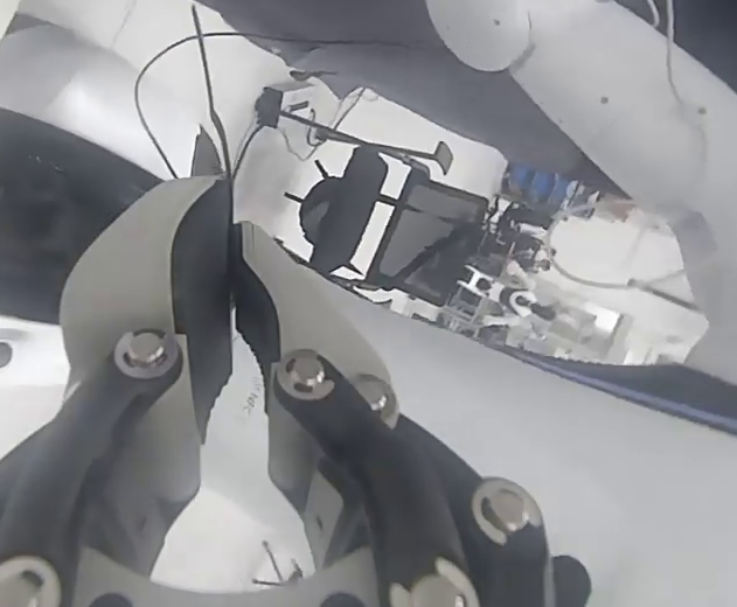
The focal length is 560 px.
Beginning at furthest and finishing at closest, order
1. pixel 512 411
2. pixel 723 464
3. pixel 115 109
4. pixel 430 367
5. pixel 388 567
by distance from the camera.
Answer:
pixel 115 109, pixel 430 367, pixel 512 411, pixel 723 464, pixel 388 567

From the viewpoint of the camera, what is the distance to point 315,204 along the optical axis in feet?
6.747

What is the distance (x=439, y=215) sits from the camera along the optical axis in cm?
226.3

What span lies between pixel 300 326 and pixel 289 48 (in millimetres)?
756

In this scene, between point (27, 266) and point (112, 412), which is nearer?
point (112, 412)

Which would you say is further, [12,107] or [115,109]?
[115,109]

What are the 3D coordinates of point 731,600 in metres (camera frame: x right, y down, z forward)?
(0.162, 0.134, 0.296)

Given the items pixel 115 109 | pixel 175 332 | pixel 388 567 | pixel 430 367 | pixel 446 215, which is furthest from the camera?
pixel 446 215

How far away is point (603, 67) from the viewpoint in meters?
0.406

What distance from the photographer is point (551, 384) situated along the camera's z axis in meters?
0.395

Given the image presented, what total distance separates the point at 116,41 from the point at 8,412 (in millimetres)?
983

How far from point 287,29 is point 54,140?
388 millimetres

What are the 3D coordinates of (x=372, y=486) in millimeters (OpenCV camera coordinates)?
(0, 24, 78)

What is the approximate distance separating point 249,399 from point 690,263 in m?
0.329

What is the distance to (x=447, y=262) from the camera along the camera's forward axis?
235.5 cm

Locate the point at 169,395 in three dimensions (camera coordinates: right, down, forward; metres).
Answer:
(-0.030, 0.014, 0.083)

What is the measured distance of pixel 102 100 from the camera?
76.5 centimetres

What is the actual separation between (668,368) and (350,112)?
6.456ft

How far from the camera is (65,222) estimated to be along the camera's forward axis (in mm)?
864

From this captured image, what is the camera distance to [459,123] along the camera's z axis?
2.104 feet

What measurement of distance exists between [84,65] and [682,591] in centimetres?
84.2

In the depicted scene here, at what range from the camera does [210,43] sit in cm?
145.6

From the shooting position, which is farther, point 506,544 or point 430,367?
point 430,367
